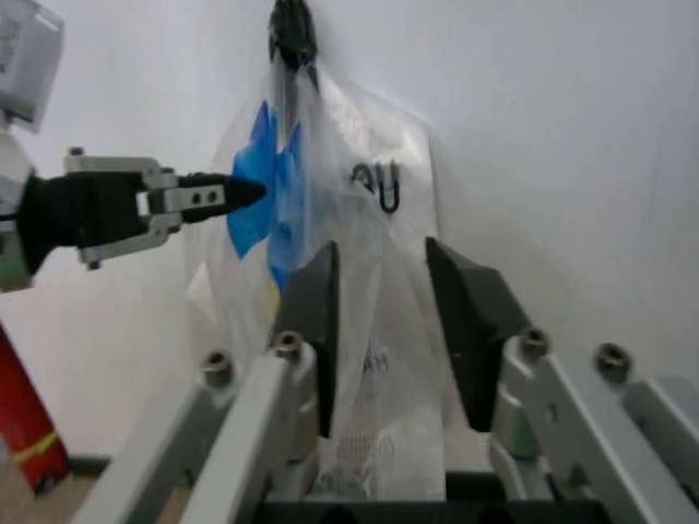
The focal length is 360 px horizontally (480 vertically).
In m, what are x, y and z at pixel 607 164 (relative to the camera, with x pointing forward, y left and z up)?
(0.411, -0.305, 0.090)

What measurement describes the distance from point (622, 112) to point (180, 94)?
0.559 m

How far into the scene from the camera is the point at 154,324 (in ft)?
2.147

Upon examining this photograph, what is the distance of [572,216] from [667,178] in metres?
0.099

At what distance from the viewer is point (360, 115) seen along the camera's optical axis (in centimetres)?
43.2

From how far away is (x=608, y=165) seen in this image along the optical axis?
41.0 cm

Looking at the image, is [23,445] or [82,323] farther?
[23,445]

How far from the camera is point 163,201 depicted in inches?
8.21

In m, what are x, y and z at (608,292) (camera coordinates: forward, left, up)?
(0.454, -0.338, -0.025)

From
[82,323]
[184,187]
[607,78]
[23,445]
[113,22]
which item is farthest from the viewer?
[23,445]

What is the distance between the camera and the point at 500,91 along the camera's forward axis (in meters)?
0.411

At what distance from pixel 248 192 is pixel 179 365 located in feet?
1.681

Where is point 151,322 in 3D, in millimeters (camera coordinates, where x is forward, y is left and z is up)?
(656, 364, -78)

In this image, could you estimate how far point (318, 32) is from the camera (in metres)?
0.434

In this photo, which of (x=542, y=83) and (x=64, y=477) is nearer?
(x=542, y=83)

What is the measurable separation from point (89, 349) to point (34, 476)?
0.387 metres

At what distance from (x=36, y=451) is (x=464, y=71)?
44.38 inches

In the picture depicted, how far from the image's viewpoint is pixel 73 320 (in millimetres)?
707

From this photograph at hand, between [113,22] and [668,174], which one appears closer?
[668,174]

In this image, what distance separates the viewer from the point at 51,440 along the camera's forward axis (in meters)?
0.866

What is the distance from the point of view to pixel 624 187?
41.4cm

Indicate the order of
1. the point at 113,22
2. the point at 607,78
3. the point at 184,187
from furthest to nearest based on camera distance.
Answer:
1. the point at 113,22
2. the point at 607,78
3. the point at 184,187

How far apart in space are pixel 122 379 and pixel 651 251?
907mm
